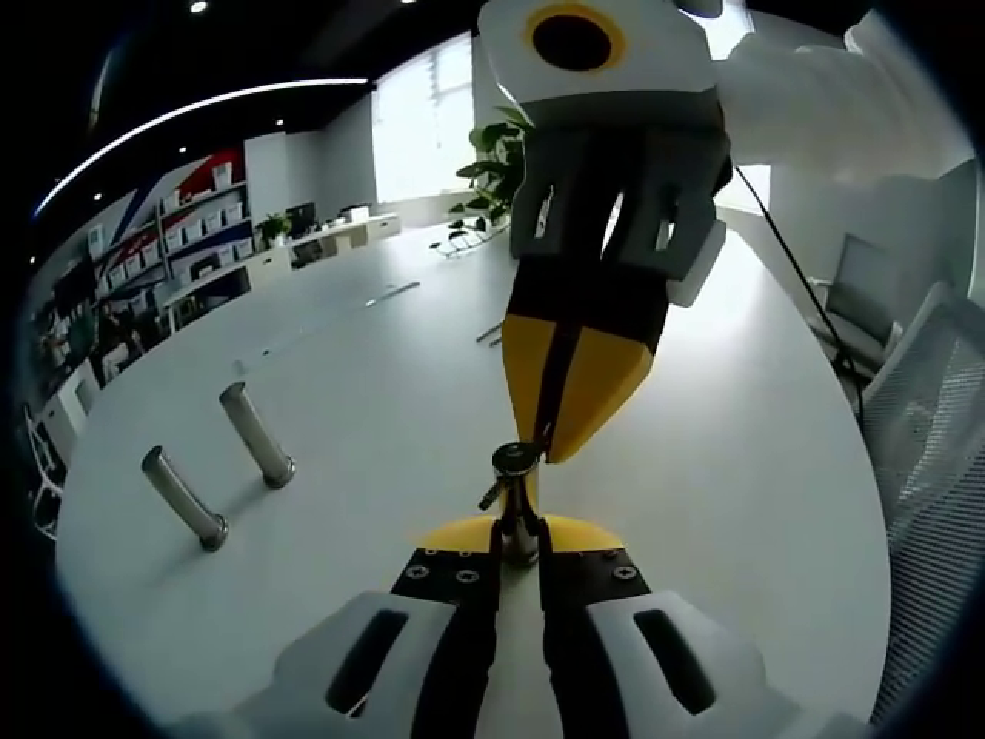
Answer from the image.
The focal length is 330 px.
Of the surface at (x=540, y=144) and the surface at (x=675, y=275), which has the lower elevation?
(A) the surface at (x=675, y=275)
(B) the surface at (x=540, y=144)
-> A
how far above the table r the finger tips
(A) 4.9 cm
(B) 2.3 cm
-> B
